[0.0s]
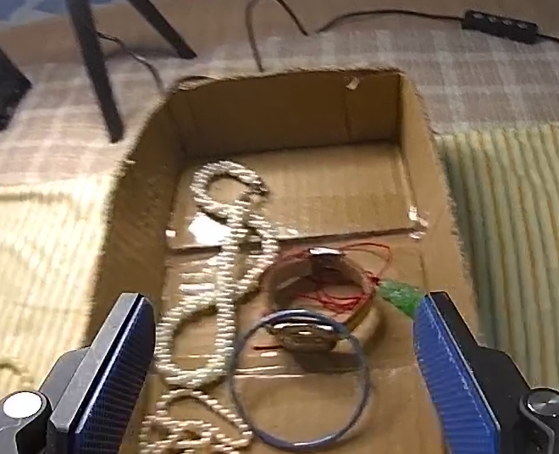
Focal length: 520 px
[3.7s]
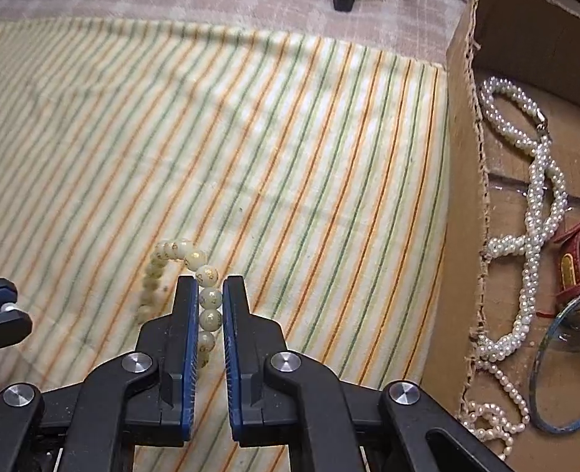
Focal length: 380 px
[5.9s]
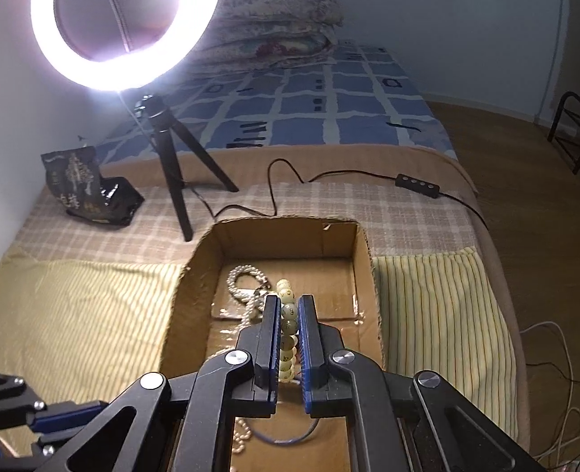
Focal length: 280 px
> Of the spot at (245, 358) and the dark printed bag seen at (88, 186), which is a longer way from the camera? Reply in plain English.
The dark printed bag seen at (88, 186) is more distant.
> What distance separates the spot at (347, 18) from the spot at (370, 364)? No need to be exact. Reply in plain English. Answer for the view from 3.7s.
About 209 mm.
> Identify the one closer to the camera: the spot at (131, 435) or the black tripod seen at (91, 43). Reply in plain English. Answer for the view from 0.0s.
I'd say the spot at (131, 435).
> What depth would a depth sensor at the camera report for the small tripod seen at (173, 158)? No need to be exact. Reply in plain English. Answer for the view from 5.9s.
It's roughly 330 mm from the lens.
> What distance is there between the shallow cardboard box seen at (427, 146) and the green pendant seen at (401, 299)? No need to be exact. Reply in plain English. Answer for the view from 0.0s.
Approximately 85 mm.
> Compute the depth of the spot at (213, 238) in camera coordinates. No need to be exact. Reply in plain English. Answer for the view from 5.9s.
I'd say 295 mm.
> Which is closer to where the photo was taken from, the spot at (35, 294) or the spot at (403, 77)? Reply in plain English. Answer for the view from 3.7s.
The spot at (35, 294) is nearer.
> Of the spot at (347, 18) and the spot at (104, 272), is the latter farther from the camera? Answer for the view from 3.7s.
no
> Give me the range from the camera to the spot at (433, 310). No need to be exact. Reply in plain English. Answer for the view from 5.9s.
Estimated at 255 mm.
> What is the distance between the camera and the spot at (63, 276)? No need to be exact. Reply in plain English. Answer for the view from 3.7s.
164 mm or so.
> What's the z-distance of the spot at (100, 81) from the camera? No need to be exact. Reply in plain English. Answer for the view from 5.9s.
Looks like 239 mm.
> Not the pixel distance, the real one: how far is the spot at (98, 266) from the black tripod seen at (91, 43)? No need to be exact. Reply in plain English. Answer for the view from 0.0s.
Roughly 209 mm in a straight line.
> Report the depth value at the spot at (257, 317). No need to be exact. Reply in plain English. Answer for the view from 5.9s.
270 mm from the camera.
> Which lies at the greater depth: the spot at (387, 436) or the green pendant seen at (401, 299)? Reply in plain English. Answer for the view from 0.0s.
Farther: the green pendant seen at (401, 299)
